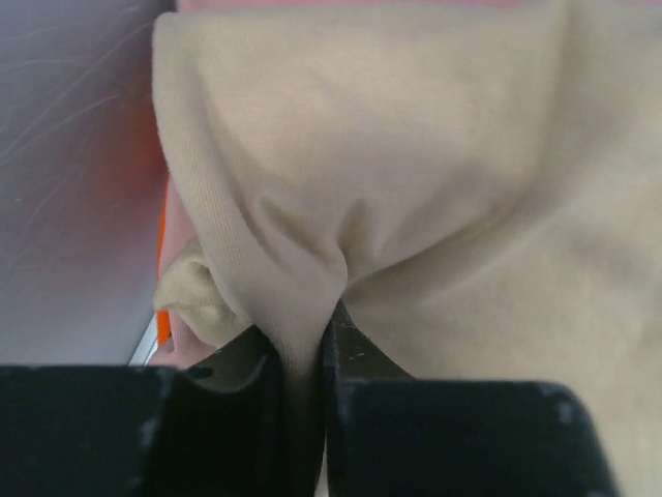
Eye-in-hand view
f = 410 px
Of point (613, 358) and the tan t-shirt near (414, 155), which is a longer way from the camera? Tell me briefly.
Point (613, 358), I'd say.

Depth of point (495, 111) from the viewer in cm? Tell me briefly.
I'd say 14.1 cm.

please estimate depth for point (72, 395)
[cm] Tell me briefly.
It's about 3.2 cm away.

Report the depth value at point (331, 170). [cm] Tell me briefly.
That's 12.9 cm.

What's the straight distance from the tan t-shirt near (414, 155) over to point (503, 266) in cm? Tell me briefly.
Just about 5.6 cm.

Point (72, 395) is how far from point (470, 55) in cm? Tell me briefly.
Looks like 14.8 cm.

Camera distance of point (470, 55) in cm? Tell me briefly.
Depth: 13.8 cm.

